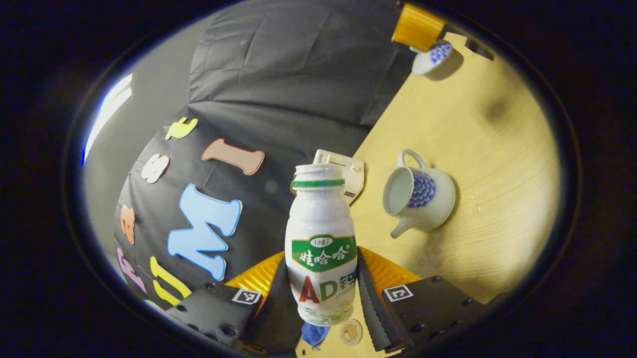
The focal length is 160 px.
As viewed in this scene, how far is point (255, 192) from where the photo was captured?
56.2cm

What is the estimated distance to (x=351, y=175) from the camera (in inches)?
16.34

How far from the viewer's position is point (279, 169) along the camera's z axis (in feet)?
2.069

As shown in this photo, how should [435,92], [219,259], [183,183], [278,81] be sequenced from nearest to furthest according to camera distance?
[435,92]
[219,259]
[183,183]
[278,81]

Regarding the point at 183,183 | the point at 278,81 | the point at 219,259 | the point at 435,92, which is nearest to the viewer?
the point at 435,92

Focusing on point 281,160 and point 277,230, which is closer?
point 277,230

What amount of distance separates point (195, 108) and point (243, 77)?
1.390 ft

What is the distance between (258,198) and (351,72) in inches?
27.36

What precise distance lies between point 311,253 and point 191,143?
86.8cm

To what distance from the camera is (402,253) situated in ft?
0.721

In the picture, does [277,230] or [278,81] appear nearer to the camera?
[277,230]

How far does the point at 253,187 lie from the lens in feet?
1.865

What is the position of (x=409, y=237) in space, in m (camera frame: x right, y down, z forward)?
(0.157, 0.111, 0.222)

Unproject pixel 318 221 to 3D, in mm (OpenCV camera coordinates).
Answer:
(0, 28, 93)

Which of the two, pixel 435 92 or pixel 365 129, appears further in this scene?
pixel 365 129

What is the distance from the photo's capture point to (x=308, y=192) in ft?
0.325

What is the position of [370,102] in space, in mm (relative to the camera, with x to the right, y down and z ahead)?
(224, -384, 573)

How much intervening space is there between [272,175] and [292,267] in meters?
0.552

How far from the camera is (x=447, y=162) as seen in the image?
7.05 inches

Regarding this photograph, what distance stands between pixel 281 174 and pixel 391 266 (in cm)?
57.9

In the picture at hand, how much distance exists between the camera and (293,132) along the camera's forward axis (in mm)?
696

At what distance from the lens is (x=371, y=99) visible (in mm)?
558

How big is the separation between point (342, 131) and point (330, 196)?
0.664 metres
